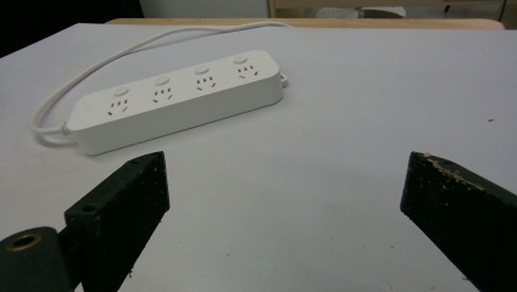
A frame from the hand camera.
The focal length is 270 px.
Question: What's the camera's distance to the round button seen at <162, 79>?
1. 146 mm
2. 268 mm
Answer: 2

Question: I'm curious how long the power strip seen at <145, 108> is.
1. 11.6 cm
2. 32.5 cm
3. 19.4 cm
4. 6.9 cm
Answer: 3

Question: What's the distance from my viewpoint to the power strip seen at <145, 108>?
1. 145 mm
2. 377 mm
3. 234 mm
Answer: 3

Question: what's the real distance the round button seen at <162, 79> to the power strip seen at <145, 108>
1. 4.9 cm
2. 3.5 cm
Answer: 1

